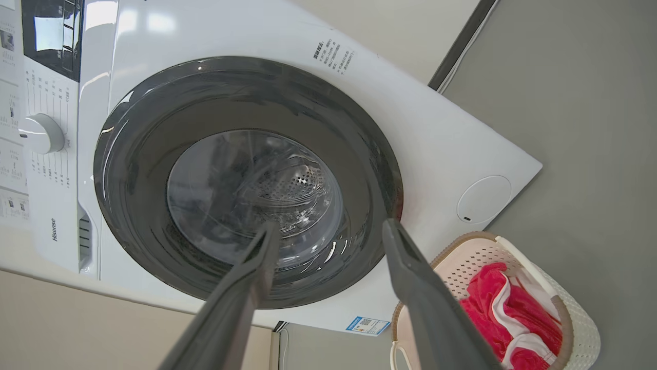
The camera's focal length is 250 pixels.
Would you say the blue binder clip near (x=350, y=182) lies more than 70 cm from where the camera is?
not in the image
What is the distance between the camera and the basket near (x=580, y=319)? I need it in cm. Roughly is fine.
around 30 cm
